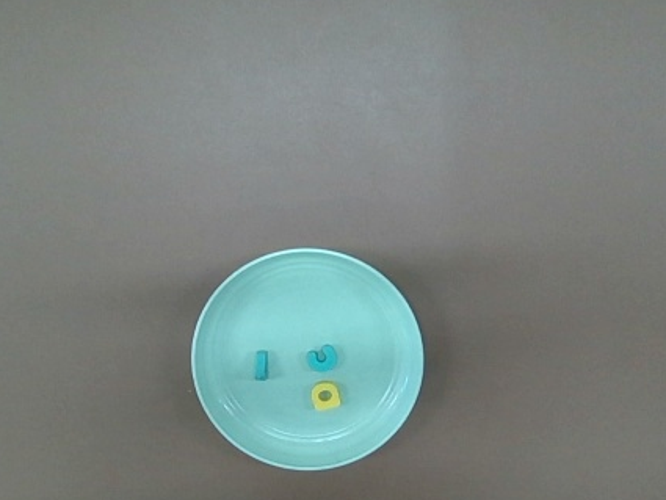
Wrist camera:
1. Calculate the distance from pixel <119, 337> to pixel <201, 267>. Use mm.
98 millimeters
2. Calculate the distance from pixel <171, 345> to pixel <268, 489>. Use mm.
163 millimeters
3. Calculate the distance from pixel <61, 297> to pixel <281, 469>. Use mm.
250 millimeters
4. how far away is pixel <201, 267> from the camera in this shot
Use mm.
524 millimeters
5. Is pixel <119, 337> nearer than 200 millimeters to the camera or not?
no
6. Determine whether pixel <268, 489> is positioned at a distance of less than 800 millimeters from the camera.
yes
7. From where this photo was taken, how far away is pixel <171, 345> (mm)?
531 millimeters
